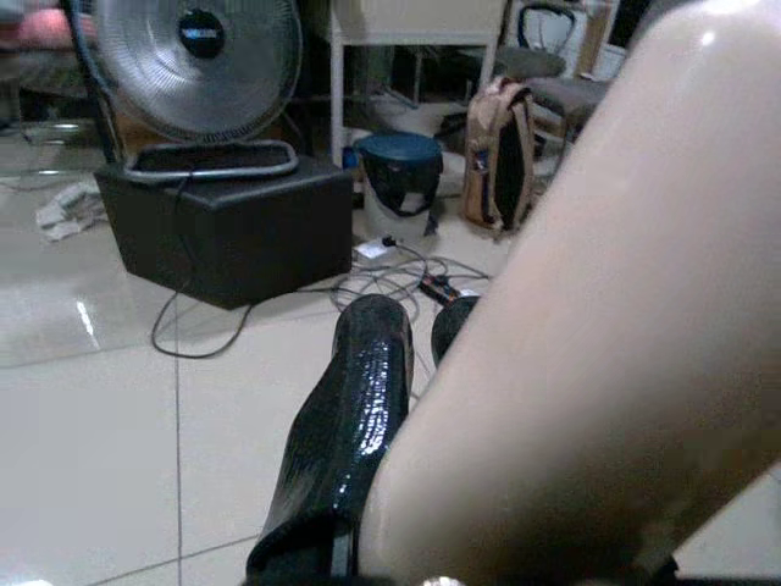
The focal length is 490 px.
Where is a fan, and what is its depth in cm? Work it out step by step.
Location: (204, 70)
Endpoints: (101, 90), (292, 90)
Size in pixels = 292 - 101 = 191 px
True size: about 37.2 cm
Distance from the camera = focal length * true size / size in pixels = 490 * 37.2 / 191 = 95.4 cm
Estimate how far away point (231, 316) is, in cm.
113.1
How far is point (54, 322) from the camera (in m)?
1.09
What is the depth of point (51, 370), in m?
0.98
